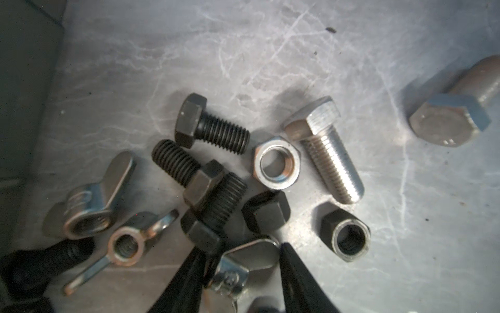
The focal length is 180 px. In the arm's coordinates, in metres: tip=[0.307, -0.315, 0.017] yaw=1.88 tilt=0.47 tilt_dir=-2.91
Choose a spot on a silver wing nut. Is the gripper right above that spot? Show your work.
Silver wing nut: pixel (243, 260)
Going straight down, the gripper lands at: (242, 254)
Offset right in the picture ≈ 0.000 m
Offset up in the picture ≈ 0.003 m
Picture right, in the arm's axes = (cos(yaw), sin(yaw)) = (cos(1.88), sin(1.88)) = (-0.304, 0.953)
Picture up, in the arm's axes = (-sin(yaw), cos(yaw)) = (-0.953, -0.304)
Move = offset right × picture right + offset up × picture up = 0.000 × (-0.304, 0.953) + 0.003 × (-0.953, -0.304) = (-0.003, -0.001) m
New position = tip + move = (0.307, -0.315) + (-0.003, -0.001) = (0.304, -0.316) m
Length of the move = √((-0.003)² + (-0.001)²) = 0.003 m
Lined up (within 0.02 m)? 0.003 < 0.02, so yes
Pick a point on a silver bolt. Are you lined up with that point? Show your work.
Silver bolt: pixel (327, 151)
Going straight down, the gripper lands at: (242, 254)
Offset right in the picture ≈ 0.040 m
Offset up in the picture ≈ 0.051 m
Picture right, in the arm's axes = (cos(yaw), sin(yaw)) = (cos(1.88), sin(1.88)) = (-0.304, 0.953)
Picture up, in the arm's axes = (-sin(yaw), cos(yaw)) = (-0.953, -0.304)
Move = offset right × picture right + offset up × picture up = 0.040 × (-0.304, 0.953) + 0.051 × (-0.953, -0.304) = (-0.061, 0.023) m
New position = tip + move = (0.307, -0.315) + (-0.061, 0.023) = (0.246, -0.292) m
Length of the move = √((-0.061)² + 0.023²) = 0.065 m
Lined up (within 0.02 m)? 0.065 ≥ 0.02, so no
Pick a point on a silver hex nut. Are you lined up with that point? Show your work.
Silver hex nut: pixel (276, 162)
Going straight down, the gripper lands at: (242, 254)
Offset right in the picture ≈ 0.019 m
Offset up in the picture ≈ 0.046 m
Picture right, in the arm's axes = (cos(yaw), sin(yaw)) = (cos(1.88), sin(1.88)) = (-0.304, 0.953)
Picture up, in the arm's axes = (-sin(yaw), cos(yaw)) = (-0.953, -0.304)
Move = offset right × picture right + offset up × picture up = 0.019 × (-0.304, 0.953) + 0.046 × (-0.953, -0.304) = (-0.050, 0.004) m
New position = tip + move = (0.307, -0.315) + (-0.050, 0.004) = (0.257, -0.311) m
Length of the move = √((-0.050)² + 0.004²) = 0.050 m
Lined up (within 0.02 m)? 0.050 ≥ 0.02, so no
